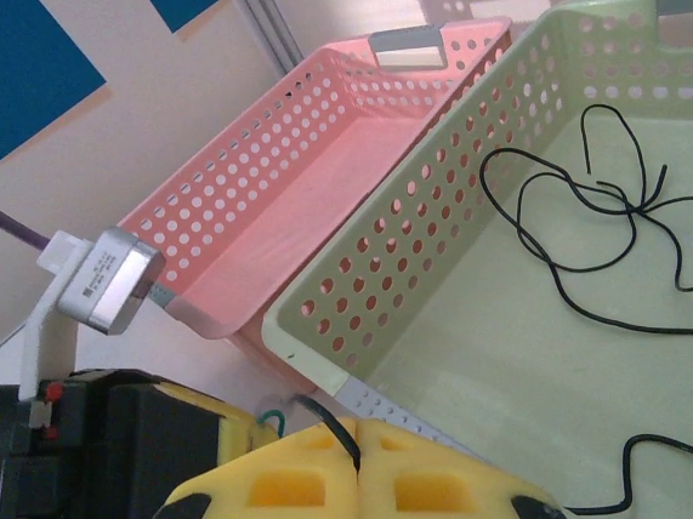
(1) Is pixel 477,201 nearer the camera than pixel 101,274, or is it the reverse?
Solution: Pixel 101,274.
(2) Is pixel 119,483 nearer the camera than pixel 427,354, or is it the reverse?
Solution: Pixel 119,483.
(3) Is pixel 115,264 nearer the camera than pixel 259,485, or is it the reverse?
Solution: Pixel 259,485.
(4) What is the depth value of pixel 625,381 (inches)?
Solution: 8.2 inches.
